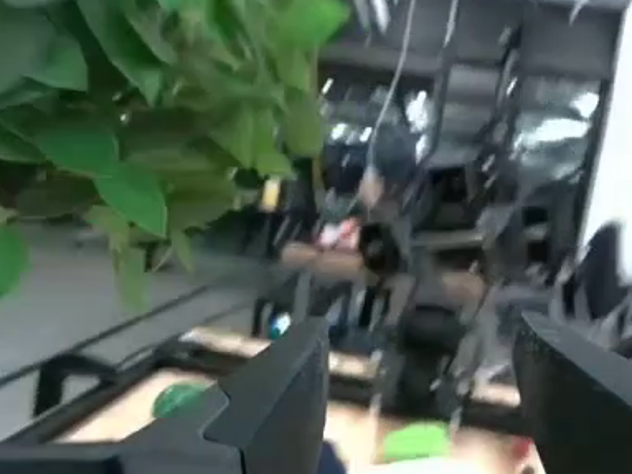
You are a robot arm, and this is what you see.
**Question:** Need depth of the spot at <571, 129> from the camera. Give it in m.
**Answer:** 4.29

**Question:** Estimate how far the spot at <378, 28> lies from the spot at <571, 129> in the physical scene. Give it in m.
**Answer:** 1.85

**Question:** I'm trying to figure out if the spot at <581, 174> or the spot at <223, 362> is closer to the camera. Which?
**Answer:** spot at <223, 362>

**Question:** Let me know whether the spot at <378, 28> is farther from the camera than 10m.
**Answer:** No

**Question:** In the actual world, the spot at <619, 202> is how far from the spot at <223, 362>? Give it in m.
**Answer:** 4.35

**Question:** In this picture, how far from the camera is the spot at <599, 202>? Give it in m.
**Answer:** 4.26

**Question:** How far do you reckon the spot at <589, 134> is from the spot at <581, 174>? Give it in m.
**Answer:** 0.33

